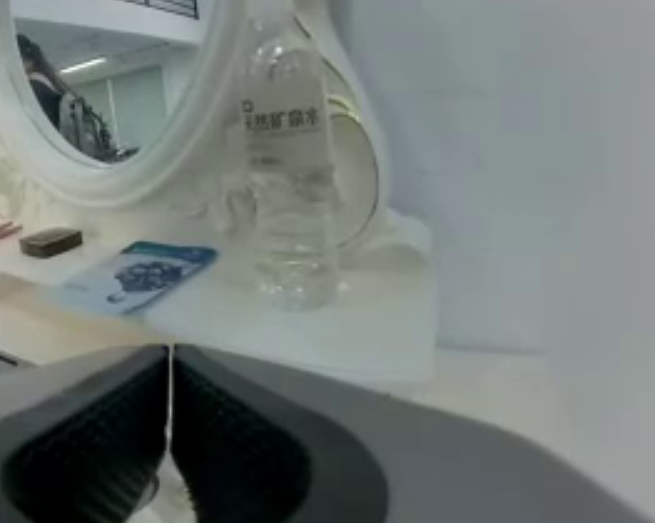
the point at (394, 115) distance to camera:
33.1cm
nearer item, the point at (180, 178) vs the point at (305, 382):
the point at (305, 382)
deeper object, the point at (178, 242) vs the point at (302, 217):
the point at (178, 242)
the point at (392, 170) camera distance:
35.2cm
distance camera to the point at (110, 113):
39.0cm
